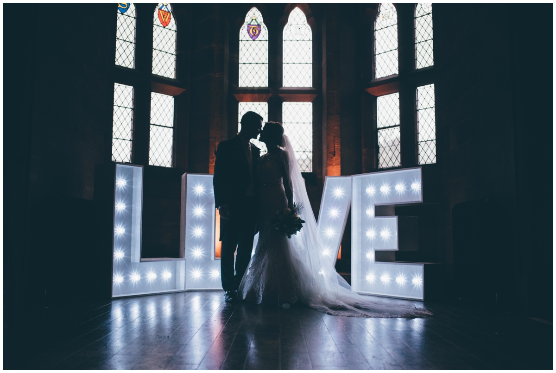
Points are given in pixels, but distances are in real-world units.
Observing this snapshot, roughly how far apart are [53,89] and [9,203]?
57.8 inches

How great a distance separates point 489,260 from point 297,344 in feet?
7.77

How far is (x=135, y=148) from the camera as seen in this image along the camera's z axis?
809 centimetres

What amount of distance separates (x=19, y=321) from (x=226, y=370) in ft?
7.06

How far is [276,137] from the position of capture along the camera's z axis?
4.82 metres

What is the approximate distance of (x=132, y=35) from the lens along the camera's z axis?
8305 millimetres

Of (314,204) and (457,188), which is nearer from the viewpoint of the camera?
(457,188)

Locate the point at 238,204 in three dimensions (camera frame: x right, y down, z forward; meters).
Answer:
(-0.41, 0.18, 4.78)

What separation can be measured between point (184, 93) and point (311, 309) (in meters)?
5.78

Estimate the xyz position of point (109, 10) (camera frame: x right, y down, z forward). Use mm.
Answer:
(-2402, -2504, 6500)

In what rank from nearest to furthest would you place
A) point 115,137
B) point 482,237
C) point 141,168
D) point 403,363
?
point 403,363 → point 482,237 → point 141,168 → point 115,137

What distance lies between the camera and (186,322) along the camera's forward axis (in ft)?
11.0

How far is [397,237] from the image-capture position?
194 inches

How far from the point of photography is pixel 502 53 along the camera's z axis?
14.4 feet

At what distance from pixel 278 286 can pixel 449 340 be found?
186 centimetres

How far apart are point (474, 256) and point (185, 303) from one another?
2784 mm

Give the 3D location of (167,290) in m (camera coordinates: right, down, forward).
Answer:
(-1.29, 1.22, 5.33)

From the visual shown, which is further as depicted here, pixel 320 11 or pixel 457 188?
pixel 320 11

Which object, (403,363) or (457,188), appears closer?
(403,363)

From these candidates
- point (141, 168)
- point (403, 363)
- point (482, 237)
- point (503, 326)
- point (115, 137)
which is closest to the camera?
point (403, 363)

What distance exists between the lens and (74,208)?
178 inches

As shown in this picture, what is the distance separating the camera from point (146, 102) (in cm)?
827

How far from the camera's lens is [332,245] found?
5.33 metres
